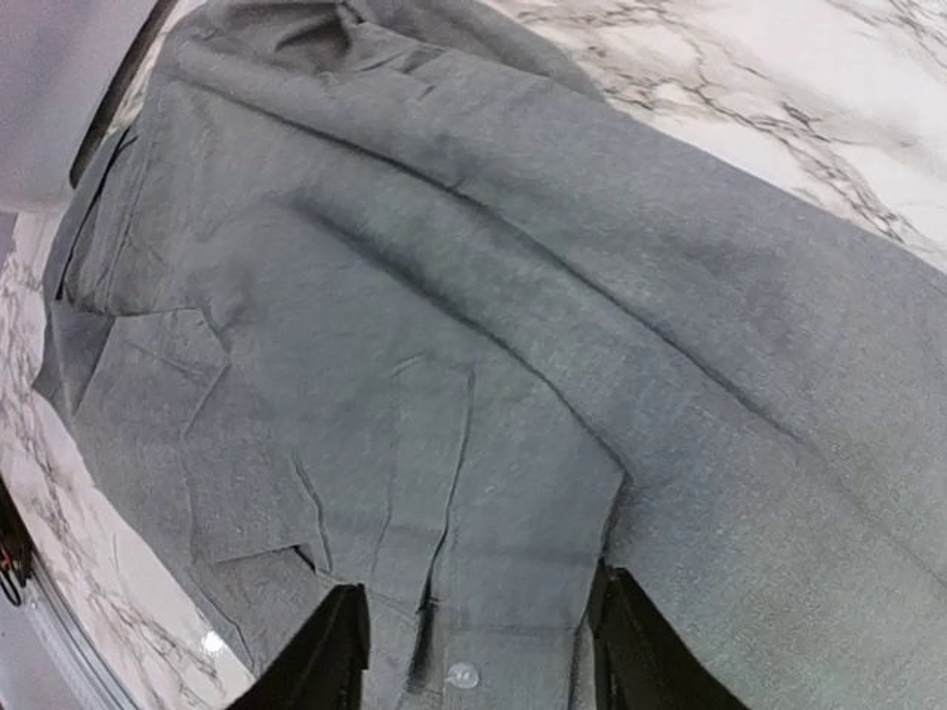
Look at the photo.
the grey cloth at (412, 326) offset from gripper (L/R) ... 1.9 centimetres to the left.
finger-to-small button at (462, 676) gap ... 10.4 centimetres.
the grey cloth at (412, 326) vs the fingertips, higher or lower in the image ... Higher.
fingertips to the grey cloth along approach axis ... 11.4 centimetres.
